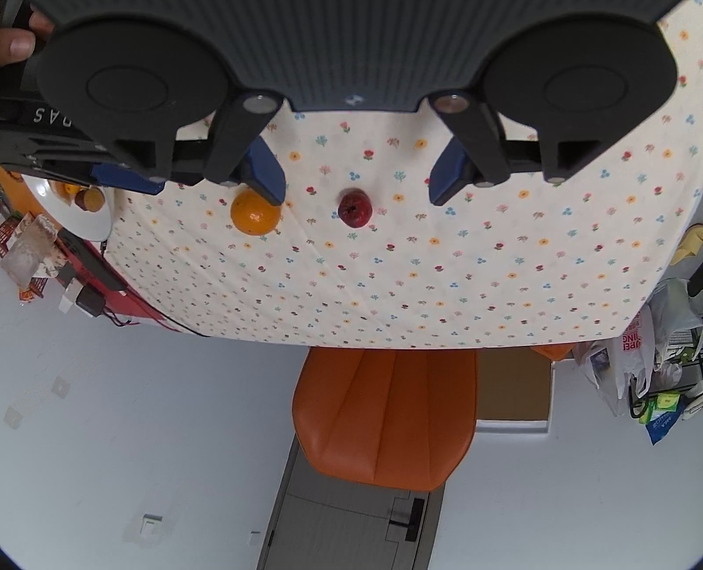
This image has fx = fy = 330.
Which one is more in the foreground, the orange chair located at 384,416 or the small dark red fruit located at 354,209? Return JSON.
{"result": "small dark red fruit"}
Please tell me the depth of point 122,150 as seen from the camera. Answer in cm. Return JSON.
{"result_cm": 7.0}
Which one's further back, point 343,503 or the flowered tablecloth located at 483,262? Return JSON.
{"result": "point 343,503"}
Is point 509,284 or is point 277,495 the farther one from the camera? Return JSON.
{"result": "point 277,495"}
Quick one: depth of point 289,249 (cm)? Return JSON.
{"result_cm": 30.4}
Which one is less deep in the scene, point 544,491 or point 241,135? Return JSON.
{"result": "point 241,135"}
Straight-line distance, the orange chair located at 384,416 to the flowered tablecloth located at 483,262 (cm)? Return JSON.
{"result_cm": 70.8}
